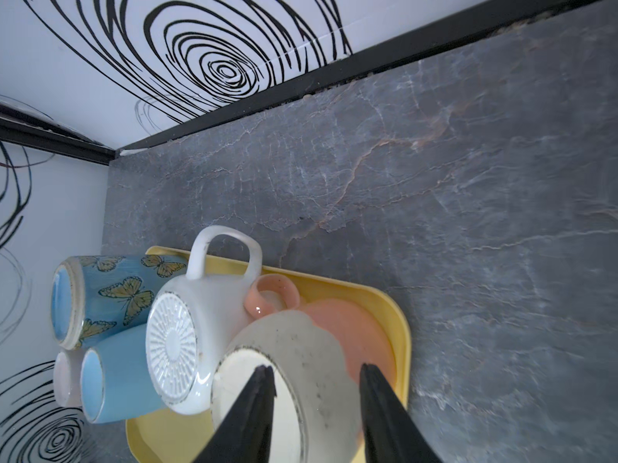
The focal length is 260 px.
1. Roughly how far is pixel (x=571, y=264) from pixel (x=581, y=86) in the actual scene?
A. 3.1 centimeters
B. 15.8 centimeters
C. 5.4 centimeters
D. 9.2 centimeters
D
2. dist pixel (x=457, y=382) to pixel (x=158, y=308)?
A. 21.8 centimeters
B. 12.6 centimeters
C. 7.3 centimeters
D. 37.6 centimeters
A
3. How far away does pixel (x=286, y=243) sit from the point where this was shot?
A. 16.4 centimeters
B. 25.4 centimeters
C. 10.6 centimeters
B
4. Is pixel (x=158, y=308) less than 40 centimeters away from where the picture was taken?
A. Yes
B. No
A
5. So how far away from us is pixel (x=571, y=264) in this picture?
A. 32.9 centimeters
B. 8.7 centimeters
C. 21.1 centimeters
D. 13.6 centimeters
D
6. From where the camera stands, is pixel (x=457, y=382) or pixel (x=359, y=43) closer?
A. pixel (x=359, y=43)
B. pixel (x=457, y=382)
B
7. Can you tell how far pixel (x=581, y=86) is from the camera?
A. 13.8 centimeters
B. 27.9 centimeters
A
